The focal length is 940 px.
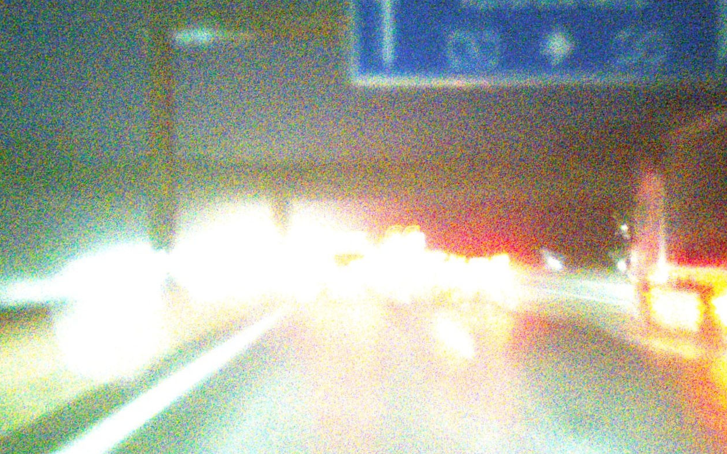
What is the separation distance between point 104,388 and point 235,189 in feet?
149

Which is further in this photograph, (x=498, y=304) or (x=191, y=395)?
(x=498, y=304)

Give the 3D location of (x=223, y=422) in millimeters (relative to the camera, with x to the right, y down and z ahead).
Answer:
(-1266, 1688, 8454)

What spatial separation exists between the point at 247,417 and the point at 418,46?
44.0 ft

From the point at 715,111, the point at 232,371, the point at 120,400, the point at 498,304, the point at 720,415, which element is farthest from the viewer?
the point at 498,304

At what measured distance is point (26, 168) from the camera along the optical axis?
175 ft

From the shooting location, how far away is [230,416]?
28.7 feet

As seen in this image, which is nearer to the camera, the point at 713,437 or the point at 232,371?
the point at 713,437

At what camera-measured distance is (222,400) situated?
969cm

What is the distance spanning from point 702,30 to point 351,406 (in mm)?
14828

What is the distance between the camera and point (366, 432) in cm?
795

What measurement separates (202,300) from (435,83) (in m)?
7.83

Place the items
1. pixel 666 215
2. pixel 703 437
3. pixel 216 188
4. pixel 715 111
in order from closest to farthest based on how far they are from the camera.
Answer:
pixel 703 437
pixel 715 111
pixel 666 215
pixel 216 188

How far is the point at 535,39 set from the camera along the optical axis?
2063 centimetres

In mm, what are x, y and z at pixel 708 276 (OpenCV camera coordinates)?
(6252, 849, 16849)

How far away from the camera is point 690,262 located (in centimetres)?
1773

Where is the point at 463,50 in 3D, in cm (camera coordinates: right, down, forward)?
(221, -371, 2065)

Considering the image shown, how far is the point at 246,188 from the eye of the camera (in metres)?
55.8

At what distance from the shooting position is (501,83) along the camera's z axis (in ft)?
67.9

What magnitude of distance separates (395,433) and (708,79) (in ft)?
50.6

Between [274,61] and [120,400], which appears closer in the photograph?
[120,400]

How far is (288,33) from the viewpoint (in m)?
20.6

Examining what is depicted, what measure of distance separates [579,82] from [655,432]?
44.7ft
